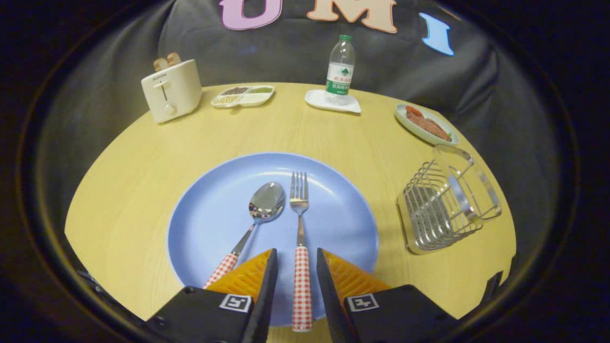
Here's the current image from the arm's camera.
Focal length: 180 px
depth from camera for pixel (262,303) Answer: 6.5 centimeters.
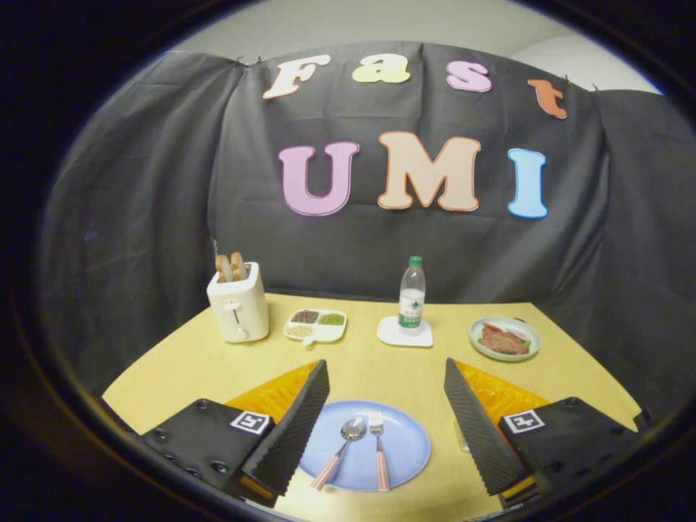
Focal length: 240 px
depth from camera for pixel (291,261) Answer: 88.1 centimeters.
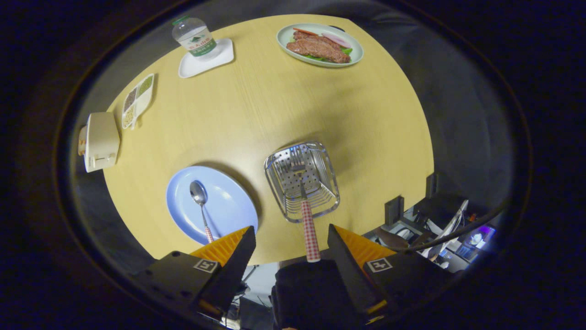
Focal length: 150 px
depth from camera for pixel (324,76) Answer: 24.4 centimeters.
